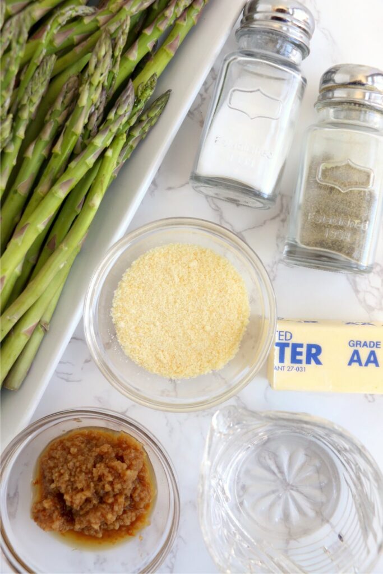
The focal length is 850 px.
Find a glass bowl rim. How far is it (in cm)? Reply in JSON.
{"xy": [104, 273], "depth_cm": 43.7}
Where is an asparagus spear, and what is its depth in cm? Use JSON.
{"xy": [48, 312], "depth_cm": 43.1}
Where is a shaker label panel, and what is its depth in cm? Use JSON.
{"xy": [345, 175], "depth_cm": 42.9}
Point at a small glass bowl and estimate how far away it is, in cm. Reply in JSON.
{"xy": [160, 384], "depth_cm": 44.9}
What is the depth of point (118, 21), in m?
0.413
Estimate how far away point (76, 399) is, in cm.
46.2
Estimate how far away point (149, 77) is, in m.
0.429
